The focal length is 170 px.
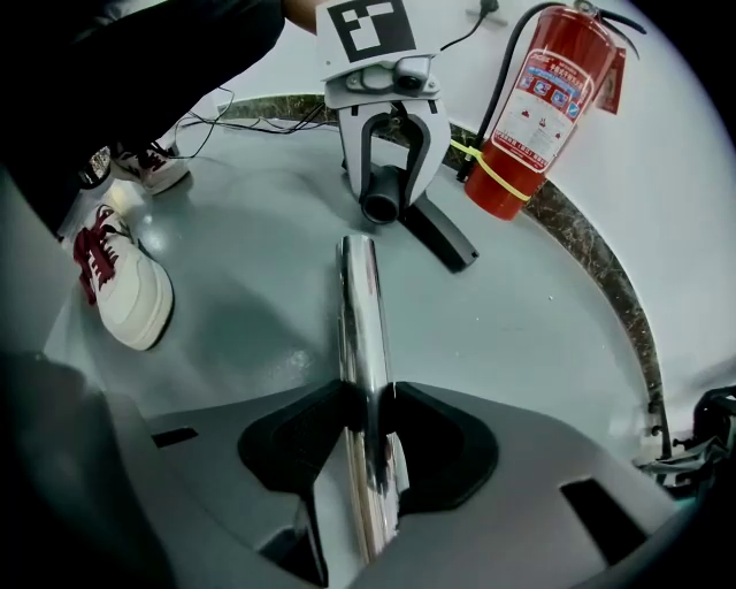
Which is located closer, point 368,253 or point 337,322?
point 368,253

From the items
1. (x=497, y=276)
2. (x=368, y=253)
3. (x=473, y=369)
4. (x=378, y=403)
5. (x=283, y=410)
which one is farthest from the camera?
(x=497, y=276)

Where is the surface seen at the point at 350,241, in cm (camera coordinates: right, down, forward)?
(-1.4, -4.0, 12.3)

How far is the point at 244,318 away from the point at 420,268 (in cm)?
20.1

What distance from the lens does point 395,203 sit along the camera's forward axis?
0.163 m

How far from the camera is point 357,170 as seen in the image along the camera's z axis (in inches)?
6.05

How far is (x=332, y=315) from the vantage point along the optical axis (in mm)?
166

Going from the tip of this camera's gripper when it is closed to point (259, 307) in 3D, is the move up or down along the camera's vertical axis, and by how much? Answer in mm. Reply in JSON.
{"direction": "up", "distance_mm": 41}

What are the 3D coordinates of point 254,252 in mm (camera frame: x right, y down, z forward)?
(-138, -53, 184)

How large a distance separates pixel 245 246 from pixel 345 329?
18.0cm

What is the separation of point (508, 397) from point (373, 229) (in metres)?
0.264

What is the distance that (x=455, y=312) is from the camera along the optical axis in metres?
0.185

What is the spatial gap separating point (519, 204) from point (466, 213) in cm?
12.6

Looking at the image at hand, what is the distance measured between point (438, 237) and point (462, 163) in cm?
27.4

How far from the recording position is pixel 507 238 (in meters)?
0.263

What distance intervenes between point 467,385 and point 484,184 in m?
0.348

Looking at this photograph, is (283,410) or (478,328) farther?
(478,328)

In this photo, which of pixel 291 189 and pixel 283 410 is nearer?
pixel 283 410

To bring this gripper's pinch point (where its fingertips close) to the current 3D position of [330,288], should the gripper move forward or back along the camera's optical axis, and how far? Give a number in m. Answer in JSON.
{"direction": "forward", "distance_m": 0.071}

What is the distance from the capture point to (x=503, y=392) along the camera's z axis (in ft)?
0.497

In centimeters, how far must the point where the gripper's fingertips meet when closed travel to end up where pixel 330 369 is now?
4.9

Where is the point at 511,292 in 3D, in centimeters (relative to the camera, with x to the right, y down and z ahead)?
(20.4, -0.5, 21.0)

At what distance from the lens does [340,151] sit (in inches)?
12.47

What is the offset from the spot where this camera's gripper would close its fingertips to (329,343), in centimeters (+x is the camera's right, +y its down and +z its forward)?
(-3.0, -0.9, 4.8)

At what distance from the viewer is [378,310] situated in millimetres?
114

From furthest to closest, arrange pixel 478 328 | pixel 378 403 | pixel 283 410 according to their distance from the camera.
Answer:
pixel 478 328 → pixel 378 403 → pixel 283 410

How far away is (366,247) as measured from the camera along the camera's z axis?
0.122 metres
